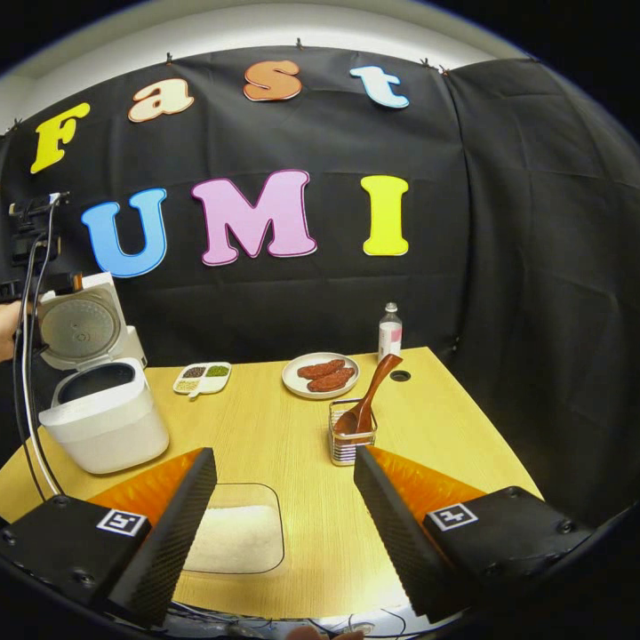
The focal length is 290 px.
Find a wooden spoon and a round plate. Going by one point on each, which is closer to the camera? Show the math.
Wooden spoon: at (353, 423), depth ≈ 43.9 cm
Round plate: at (313, 358), depth ≈ 78.2 cm
Depths: 43.9 < 78.2
Closer to the camera: wooden spoon
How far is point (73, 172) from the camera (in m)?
0.638
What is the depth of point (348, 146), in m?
0.710
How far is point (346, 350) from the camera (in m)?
0.967
